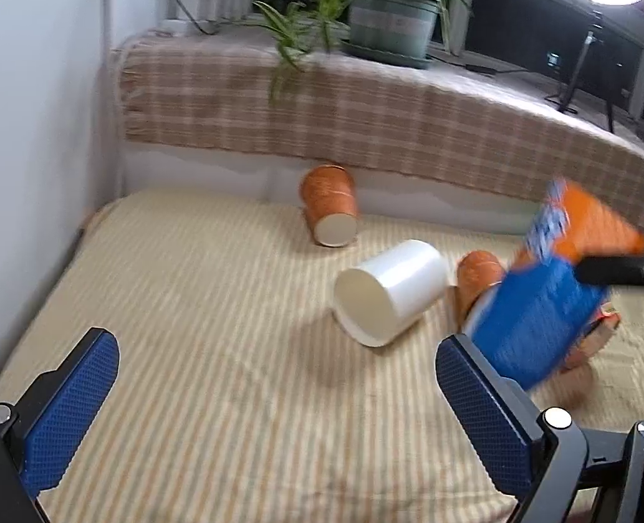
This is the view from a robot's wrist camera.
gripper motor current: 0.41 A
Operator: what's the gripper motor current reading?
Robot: The gripper motor current is 0.41 A.
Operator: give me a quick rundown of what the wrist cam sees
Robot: Two gripper fingers with blue pads reach over a striped cloth surface with a white cup lying on its side and some orange cup-like items. A blue and orange package is on the right, partly blurred. Behind it all is a ledge covered in checked fabric, with a potted plant and a lamp on it.
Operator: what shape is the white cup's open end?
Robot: round
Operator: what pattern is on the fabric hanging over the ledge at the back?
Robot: checked plaid
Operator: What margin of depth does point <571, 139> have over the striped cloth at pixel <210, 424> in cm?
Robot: approx. 20.4 cm
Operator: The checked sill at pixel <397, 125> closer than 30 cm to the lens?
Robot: no
